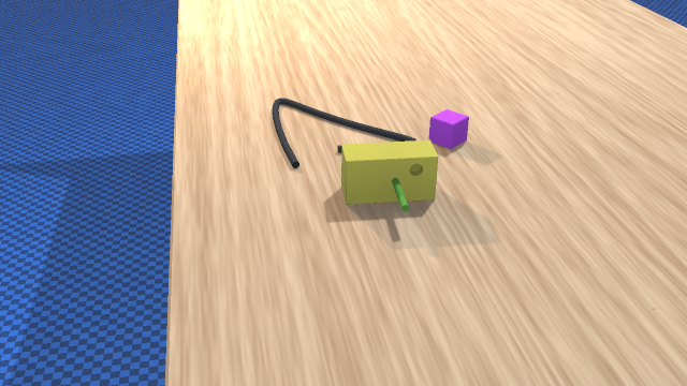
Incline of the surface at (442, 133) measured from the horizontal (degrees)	90
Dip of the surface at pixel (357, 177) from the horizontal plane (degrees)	90
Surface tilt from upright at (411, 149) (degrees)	90
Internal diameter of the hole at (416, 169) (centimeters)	1.1
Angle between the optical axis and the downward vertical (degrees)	60
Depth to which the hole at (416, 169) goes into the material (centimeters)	0.7
